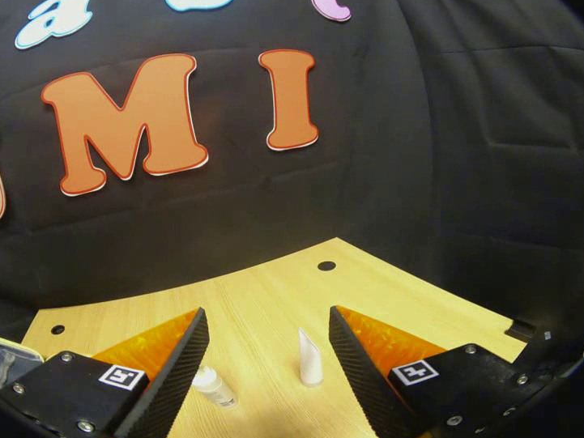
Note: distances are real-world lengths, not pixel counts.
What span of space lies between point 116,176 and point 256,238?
0.424m

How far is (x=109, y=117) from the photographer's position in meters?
0.398

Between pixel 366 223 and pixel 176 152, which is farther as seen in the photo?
pixel 366 223

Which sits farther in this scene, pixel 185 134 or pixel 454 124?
pixel 454 124

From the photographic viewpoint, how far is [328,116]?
0.682 metres

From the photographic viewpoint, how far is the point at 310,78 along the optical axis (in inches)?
23.78

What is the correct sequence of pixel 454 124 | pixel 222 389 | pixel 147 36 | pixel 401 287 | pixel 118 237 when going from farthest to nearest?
pixel 454 124 > pixel 401 287 > pixel 118 237 > pixel 147 36 > pixel 222 389

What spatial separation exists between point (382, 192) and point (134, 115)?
79.6 centimetres

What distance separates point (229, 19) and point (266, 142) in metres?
0.378

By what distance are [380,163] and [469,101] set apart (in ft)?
1.413

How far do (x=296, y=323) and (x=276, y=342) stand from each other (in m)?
0.071

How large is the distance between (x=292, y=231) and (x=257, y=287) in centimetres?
22.2

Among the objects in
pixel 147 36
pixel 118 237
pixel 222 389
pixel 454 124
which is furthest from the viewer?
pixel 454 124

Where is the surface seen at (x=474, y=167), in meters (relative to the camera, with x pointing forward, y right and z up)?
(0.721, 0.642, 0.179)

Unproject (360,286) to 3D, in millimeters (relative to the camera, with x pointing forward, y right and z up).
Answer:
(635, 181, -198)

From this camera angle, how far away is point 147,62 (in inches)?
15.14

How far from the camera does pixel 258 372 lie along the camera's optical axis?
1.323 ft

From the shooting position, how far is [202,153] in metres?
0.545

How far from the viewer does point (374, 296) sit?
58.5cm

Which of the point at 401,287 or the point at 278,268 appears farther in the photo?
the point at 278,268

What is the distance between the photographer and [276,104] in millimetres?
587

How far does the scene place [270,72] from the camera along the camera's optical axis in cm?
54.2

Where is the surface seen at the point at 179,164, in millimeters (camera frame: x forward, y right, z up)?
(527, -251, 136)
